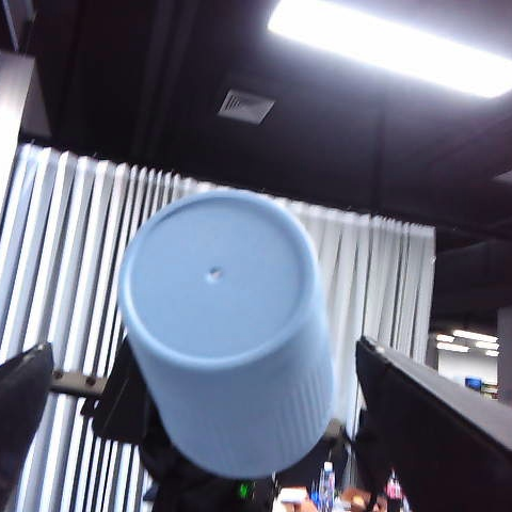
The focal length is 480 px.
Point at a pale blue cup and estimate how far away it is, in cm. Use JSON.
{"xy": [222, 303], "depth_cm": 13.2}
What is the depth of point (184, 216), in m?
0.149
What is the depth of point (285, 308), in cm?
12.7
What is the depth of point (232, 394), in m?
0.129
